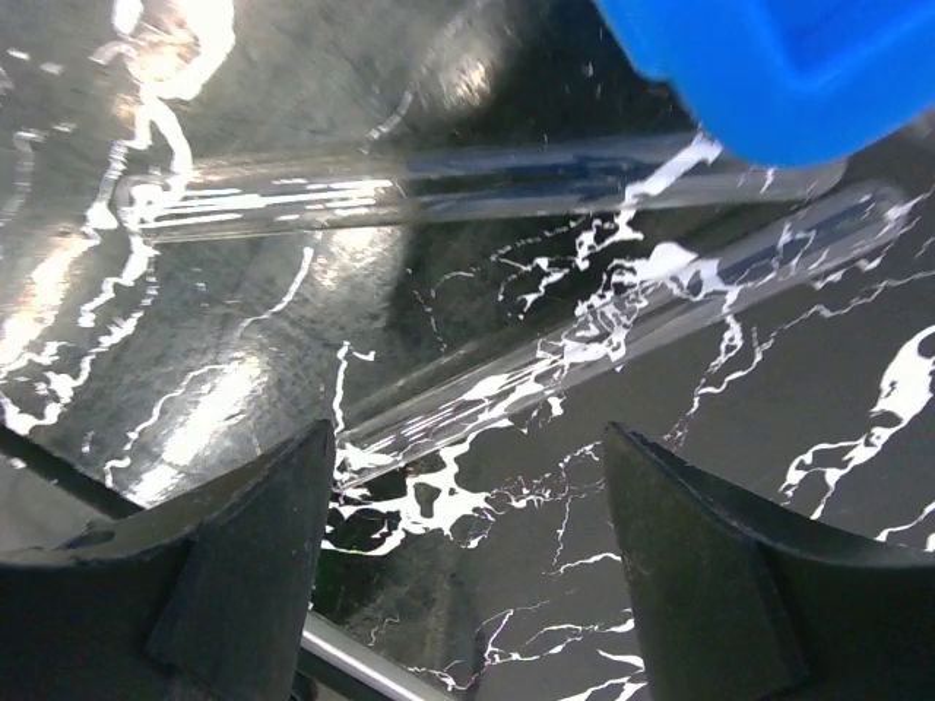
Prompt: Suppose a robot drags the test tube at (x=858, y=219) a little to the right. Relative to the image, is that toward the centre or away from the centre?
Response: away from the centre

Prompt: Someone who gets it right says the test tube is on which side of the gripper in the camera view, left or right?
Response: right

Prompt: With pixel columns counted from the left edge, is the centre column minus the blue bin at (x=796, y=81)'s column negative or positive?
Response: negative

